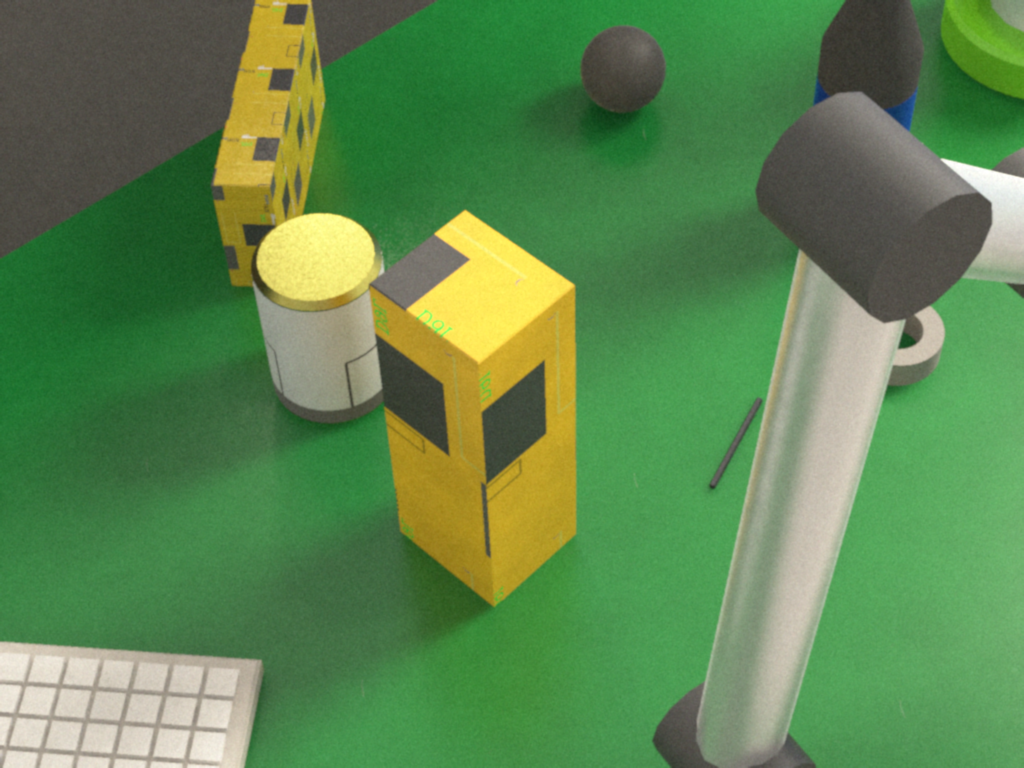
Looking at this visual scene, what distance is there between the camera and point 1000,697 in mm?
1012

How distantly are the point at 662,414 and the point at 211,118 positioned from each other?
0.63 metres

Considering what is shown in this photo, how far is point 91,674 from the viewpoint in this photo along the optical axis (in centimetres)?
101.7

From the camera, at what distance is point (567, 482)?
3.402ft

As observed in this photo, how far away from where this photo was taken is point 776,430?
2.267 feet

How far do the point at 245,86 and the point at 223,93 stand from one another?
0.42 metres

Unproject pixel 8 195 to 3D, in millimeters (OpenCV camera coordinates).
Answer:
(-396, -148, 1505)

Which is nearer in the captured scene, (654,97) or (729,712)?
(729,712)

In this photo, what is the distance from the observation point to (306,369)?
109.6 cm

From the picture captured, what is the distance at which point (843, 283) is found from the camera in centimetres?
61.1

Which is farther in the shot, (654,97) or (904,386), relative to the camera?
(654,97)

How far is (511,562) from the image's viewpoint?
3.410 ft

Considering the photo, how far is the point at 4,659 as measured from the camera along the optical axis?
3.361 ft

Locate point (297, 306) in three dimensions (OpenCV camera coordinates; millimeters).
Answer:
(-118, -43, 1055)

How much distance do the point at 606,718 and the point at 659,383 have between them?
0.752ft

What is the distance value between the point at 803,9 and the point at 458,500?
538 millimetres

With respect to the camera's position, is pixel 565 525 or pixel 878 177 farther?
pixel 565 525
